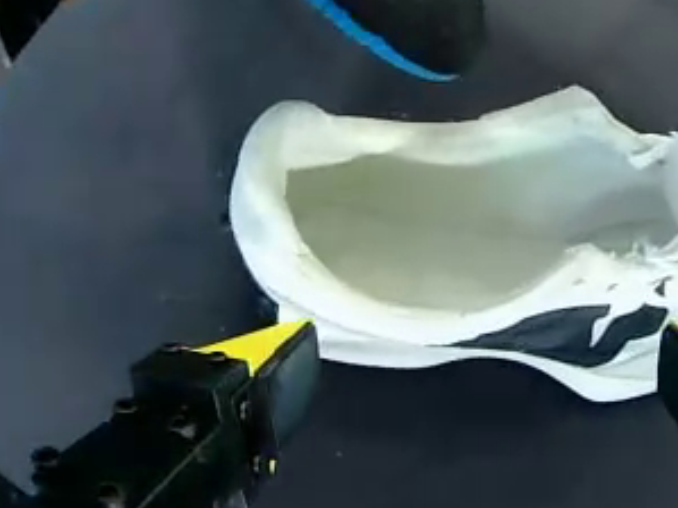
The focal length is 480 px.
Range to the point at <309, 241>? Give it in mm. approximately 173 mm
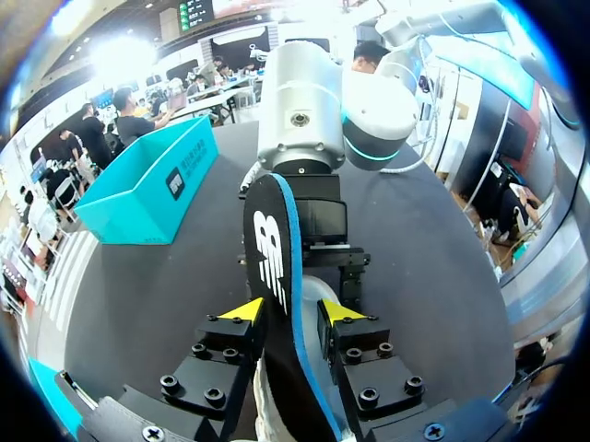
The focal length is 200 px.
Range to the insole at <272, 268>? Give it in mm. approximately 111 mm
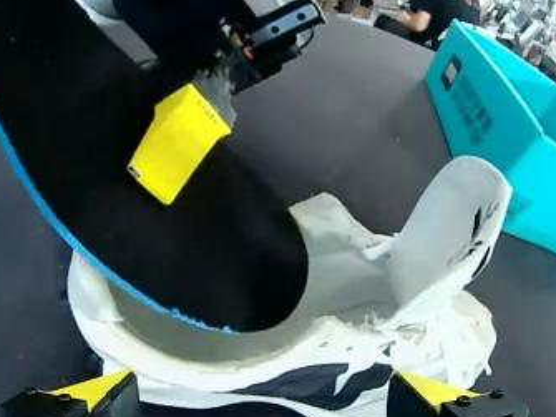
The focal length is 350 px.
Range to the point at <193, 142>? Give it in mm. approximately 124 mm
